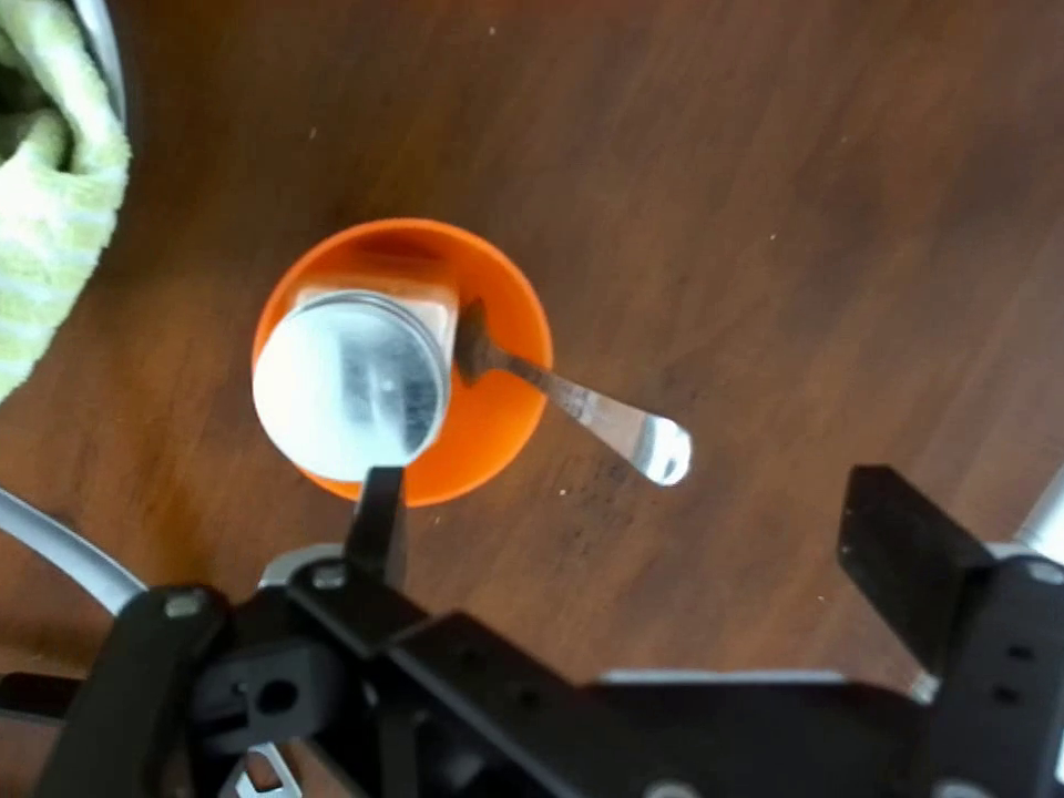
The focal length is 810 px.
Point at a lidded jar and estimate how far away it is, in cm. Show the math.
Location: (353, 384)
Edges: (258, 358), (450, 377)
Size in pixels = sqrt((450 - 258)^2 + (377 - 358)^2) = 193 px
True size ≈ 4.6 cm
Distance from the camera = focal length * true size / size in pixels = 810 * 4.6 / 193 = 19.3 cm
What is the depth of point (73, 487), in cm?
29.5
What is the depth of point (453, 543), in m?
0.324
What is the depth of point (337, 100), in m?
0.268
